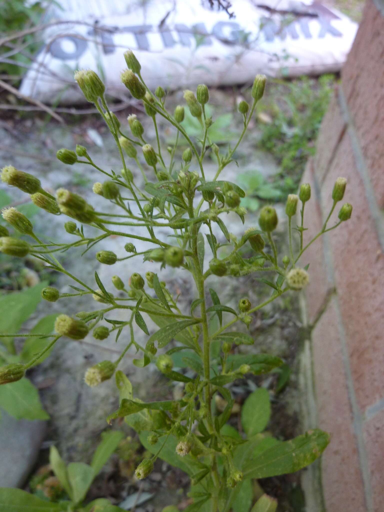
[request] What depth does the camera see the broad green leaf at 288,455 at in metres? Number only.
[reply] 0.16
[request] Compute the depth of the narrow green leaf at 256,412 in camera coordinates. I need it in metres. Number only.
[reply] 0.20
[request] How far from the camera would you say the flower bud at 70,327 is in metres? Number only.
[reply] 0.12
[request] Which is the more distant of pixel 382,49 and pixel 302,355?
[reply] pixel 302,355
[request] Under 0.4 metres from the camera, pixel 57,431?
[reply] Yes.
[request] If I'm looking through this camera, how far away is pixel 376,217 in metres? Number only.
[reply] 0.16
